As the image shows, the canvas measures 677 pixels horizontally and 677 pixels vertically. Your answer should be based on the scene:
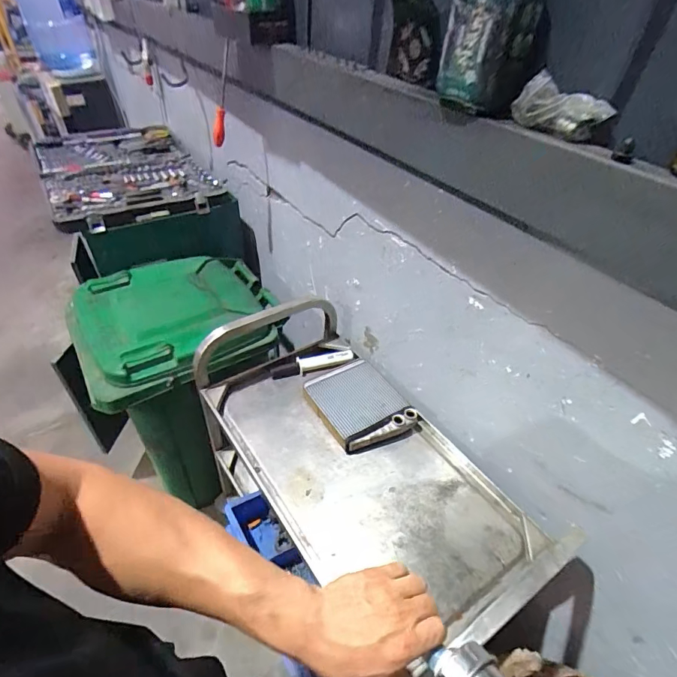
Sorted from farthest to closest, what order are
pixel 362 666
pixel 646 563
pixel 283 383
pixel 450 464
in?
pixel 283 383, pixel 450 464, pixel 646 563, pixel 362 666

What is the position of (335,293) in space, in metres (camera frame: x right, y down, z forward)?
(-0.013, -0.121, 1.195)

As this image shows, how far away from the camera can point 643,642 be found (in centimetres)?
72.6

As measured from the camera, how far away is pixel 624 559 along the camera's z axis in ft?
2.294

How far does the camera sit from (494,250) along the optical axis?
71.9 centimetres

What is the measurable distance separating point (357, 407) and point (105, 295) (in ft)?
2.691

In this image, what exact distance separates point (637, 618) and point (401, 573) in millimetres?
625

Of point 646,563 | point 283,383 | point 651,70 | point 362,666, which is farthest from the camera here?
point 283,383

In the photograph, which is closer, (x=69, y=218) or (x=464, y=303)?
(x=464, y=303)

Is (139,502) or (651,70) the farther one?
(651,70)

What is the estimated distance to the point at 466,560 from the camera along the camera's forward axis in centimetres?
75.4

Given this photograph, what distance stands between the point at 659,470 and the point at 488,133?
542mm

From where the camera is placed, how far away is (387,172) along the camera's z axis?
2.925 feet

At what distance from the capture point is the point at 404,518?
2.659ft

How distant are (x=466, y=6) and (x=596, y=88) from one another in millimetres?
189

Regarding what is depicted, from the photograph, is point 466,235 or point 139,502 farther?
point 466,235

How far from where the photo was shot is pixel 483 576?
2.398 feet

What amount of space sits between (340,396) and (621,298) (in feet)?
1.985

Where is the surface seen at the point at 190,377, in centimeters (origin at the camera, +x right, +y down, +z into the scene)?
(-37.2, 10.0, 103.2)

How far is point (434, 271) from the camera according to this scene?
0.858 m

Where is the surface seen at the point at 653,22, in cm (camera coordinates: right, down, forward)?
(31.7, -31.7, 45.6)

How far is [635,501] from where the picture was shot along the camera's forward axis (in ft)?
2.158

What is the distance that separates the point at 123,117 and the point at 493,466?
8.234 feet
